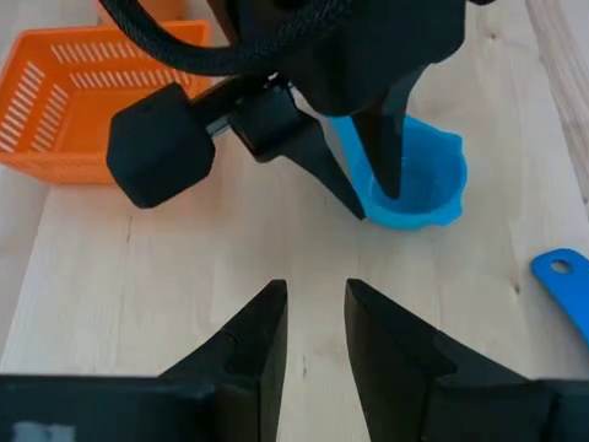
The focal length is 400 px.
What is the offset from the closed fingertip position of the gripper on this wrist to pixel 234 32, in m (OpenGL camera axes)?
(-0.028, 0.091, -0.039)

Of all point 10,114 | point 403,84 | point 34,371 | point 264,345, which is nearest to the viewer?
point 264,345

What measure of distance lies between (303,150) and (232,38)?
54mm

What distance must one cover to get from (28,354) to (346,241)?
0.222m

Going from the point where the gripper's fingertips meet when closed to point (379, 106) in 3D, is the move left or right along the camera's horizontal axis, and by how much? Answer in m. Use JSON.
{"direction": "right", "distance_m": 0.033}

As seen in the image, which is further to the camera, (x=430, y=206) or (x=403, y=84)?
(x=430, y=206)

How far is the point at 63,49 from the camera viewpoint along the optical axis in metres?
0.298

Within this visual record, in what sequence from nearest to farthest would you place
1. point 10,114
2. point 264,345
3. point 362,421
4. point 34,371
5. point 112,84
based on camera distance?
point 264,345, point 362,421, point 34,371, point 10,114, point 112,84

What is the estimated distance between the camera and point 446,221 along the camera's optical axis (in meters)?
0.234

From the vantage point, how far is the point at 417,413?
0.062 meters

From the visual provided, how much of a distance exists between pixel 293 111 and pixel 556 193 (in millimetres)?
196

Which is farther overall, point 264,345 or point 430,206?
point 430,206

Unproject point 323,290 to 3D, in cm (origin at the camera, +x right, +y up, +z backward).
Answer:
(1.8, -4.4, -25.0)

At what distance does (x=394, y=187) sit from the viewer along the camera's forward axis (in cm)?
21.4

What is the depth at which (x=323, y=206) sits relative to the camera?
0.273 m

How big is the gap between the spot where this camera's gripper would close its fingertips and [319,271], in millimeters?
146

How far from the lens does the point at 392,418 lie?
7.3 cm

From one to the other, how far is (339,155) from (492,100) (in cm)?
11.9

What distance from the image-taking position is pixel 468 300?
240 millimetres

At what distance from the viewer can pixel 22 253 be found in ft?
0.922

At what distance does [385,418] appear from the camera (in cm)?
7.6

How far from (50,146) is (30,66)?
0.060m

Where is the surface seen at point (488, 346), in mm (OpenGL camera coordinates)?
(110, -72, -229)

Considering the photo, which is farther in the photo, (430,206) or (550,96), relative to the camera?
(550,96)

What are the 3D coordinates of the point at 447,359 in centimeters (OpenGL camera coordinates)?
(2.4, -2.2, -6.4)

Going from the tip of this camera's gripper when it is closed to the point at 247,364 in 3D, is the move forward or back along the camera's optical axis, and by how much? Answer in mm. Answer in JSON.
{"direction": "back", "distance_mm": 48}

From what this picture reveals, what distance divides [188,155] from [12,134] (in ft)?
0.687
